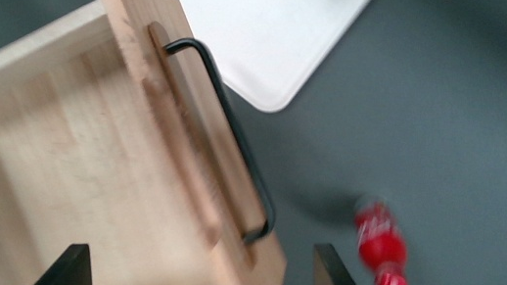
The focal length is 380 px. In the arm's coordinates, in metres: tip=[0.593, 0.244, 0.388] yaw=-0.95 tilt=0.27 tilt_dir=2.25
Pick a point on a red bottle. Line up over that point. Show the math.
Red bottle: at (381, 242)
Going straight down, the gripper lands at: (250, 175)
Offset right in the image: about 0.110 m
Offset up in the image: about -0.121 m
Image right, in the arm's axes = (cos(yaw), sin(yaw)) = (cos(-0.95), sin(-0.95)) = (0.582, -0.813)
Image up, in the arm's axes = (-sin(yaw), cos(yaw)) = (0.813, 0.582)
Move = offset right * image right + offset up * image up = 0.110 * (0.582, -0.813) + (-0.121) * (0.813, 0.582) = (-0.034, -0.160) m
Target = tip + move = (0.593, 0.244) + (-0.034, -0.160) = (0.559, 0.084) m
Length of the move = sqrt((-0.034)^2 + (-0.160)^2) = 0.164 m
Already lined up (within 0.02 m)? 0.164 >= 0.02, so no
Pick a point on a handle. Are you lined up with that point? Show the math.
Handle: at (181, 44)
Going straight down, the gripper lands at: (250, 175)
Offset right in the image: about -0.041 m
Offset up in the image: about 0.088 m
Image right, in the arm's axes = (cos(yaw), sin(yaw)) = (cos(-0.95), sin(-0.95)) = (0.582, -0.813)
Image up, in the arm's axes = (-sin(yaw), cos(yaw)) = (0.813, 0.582)
Move = offset right * image right + offset up * image up = -0.041 * (0.582, -0.813) + 0.088 * (0.813, 0.582) = (0.048, 0.085) m
Target = tip + move = (0.593, 0.244) + (0.048, 0.085) = (0.641, 0.329) m
Length of the move = sqrt(0.048^2 + 0.085^2) = 0.098 m
Lined up (within 0.02 m)? 0.098 >= 0.02, so no
